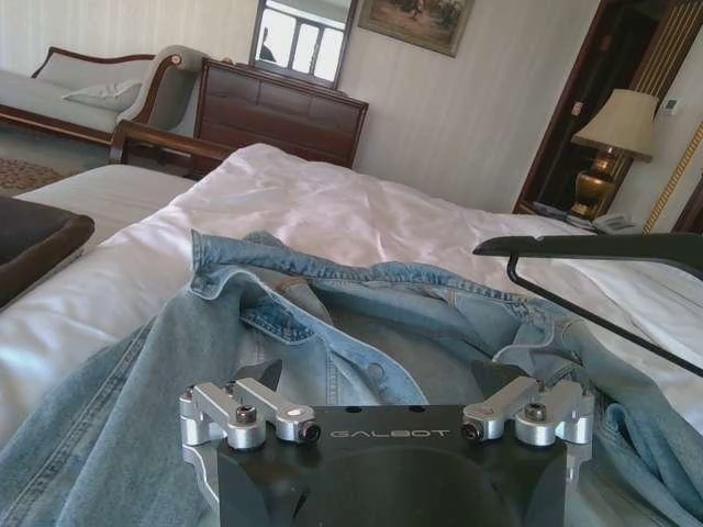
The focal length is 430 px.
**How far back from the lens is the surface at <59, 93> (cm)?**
277.2

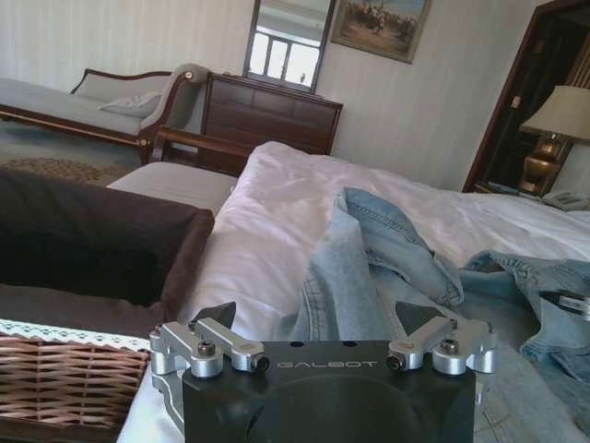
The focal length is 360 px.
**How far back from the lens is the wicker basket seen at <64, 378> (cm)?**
35.8

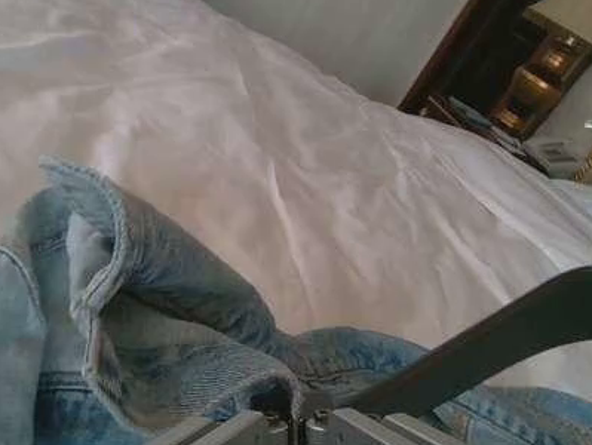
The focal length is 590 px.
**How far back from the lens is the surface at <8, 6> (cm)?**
75.2

